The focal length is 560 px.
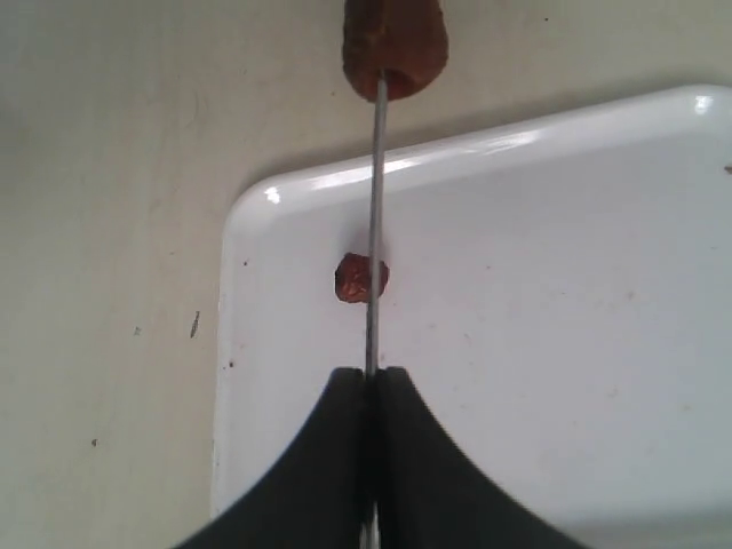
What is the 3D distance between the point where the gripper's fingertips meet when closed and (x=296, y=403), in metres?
0.139

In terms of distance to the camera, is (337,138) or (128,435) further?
(337,138)

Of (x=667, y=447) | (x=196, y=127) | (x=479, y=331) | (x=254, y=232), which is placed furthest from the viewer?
(x=196, y=127)

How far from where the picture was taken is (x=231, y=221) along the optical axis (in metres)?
0.297

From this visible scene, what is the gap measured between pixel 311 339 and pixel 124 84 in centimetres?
23.5

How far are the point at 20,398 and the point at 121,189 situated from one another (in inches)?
4.95

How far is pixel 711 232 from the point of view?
23.9cm

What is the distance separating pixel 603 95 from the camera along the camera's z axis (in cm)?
28.4

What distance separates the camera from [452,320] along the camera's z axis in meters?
0.250

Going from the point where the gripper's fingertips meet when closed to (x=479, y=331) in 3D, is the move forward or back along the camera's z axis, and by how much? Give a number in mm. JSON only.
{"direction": "forward", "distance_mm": 125}

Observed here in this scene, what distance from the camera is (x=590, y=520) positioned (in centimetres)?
20.5

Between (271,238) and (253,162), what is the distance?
0.054 m

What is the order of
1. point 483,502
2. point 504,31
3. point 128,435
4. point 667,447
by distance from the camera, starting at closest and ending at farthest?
point 483,502
point 667,447
point 128,435
point 504,31

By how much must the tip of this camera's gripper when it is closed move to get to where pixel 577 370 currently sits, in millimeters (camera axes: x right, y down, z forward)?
(84, 14, 109)

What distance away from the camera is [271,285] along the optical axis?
0.922ft

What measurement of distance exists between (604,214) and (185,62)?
277mm

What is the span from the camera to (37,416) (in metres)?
0.283

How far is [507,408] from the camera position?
0.751 feet

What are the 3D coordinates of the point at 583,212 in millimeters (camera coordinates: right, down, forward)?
(100, -18, 257)

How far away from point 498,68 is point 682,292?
0.493 ft

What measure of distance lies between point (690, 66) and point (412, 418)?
268mm

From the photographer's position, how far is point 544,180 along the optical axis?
0.269m

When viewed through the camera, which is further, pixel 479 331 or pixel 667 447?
pixel 479 331

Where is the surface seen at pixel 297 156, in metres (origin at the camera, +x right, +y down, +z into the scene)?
(-0.037, -0.054, 0.315)

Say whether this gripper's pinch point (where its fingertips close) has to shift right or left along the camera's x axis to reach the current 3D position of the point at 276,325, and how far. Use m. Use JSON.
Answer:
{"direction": "left", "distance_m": 0.044}

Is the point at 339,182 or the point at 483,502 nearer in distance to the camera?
the point at 483,502

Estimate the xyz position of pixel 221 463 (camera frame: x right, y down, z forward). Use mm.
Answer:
(-61, 91, 243)
